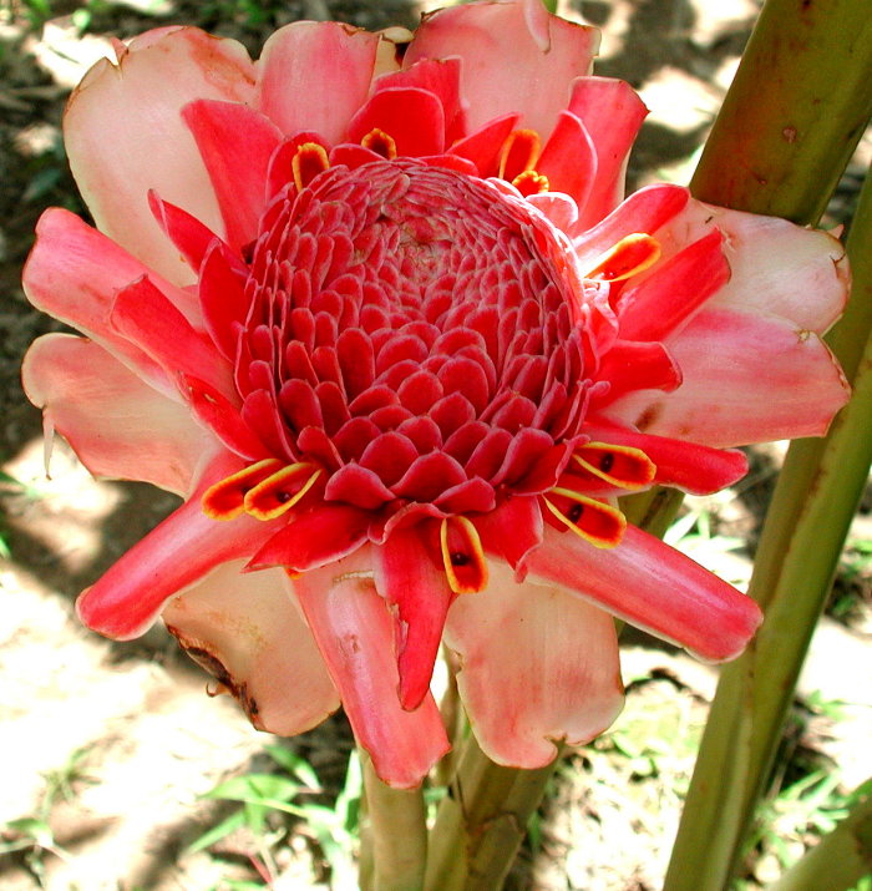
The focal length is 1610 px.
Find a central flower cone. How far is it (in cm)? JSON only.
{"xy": [412, 338], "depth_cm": 30.1}
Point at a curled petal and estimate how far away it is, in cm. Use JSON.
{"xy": [151, 137], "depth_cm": 33.1}
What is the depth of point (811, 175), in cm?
32.0
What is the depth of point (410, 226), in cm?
30.8
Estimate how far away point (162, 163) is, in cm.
33.2
